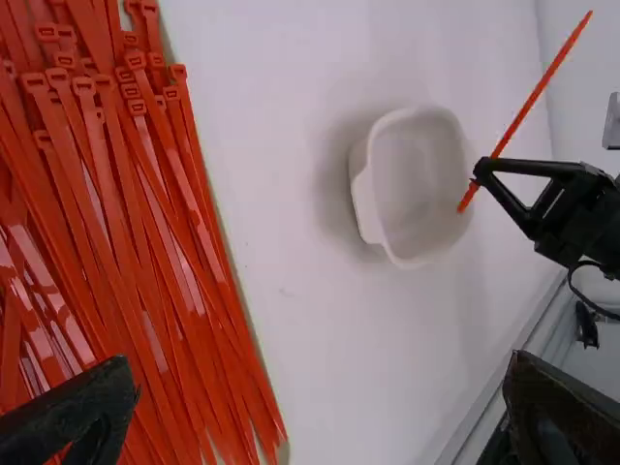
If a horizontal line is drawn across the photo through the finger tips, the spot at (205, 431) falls below it.
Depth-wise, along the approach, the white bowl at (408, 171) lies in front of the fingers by 33.6 centimeters.
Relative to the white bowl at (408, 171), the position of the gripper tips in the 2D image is lower.
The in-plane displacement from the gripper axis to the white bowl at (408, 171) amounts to 9.9 centimeters right and 4.8 centimeters down.
